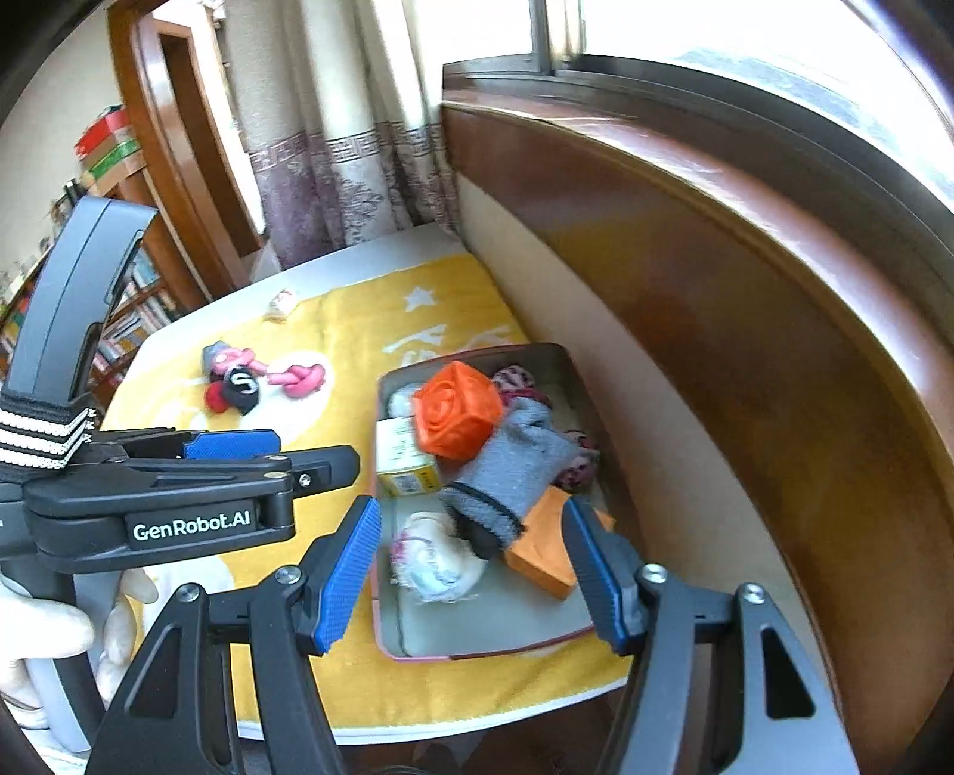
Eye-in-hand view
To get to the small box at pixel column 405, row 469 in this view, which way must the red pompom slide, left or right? right
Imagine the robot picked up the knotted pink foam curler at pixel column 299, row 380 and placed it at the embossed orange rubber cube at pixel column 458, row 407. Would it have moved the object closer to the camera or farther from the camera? closer
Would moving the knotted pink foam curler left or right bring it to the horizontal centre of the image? right
